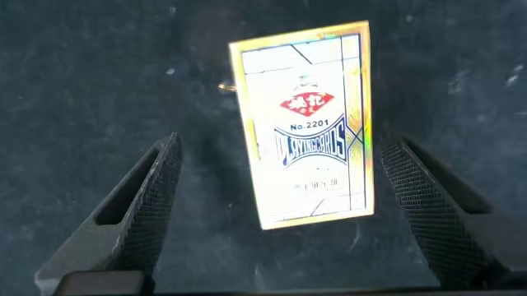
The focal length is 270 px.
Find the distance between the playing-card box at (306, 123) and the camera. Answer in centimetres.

The camera is 12.6 centimetres from the playing-card box at (306, 123).

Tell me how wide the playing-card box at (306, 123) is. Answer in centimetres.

I'd put it at 6.0 centimetres.

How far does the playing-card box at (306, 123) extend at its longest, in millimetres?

around 96 millimetres

